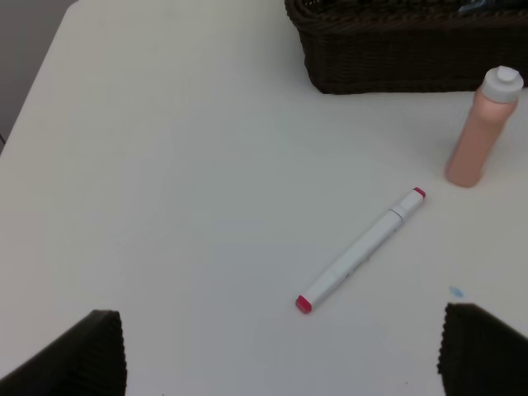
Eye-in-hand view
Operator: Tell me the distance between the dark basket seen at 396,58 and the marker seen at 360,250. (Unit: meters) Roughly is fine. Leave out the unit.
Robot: 0.19
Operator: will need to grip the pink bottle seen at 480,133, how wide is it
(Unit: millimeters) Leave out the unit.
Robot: 26
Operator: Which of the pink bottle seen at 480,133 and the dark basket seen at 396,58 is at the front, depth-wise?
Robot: pink bottle
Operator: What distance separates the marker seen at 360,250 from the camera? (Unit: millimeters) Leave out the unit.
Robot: 383
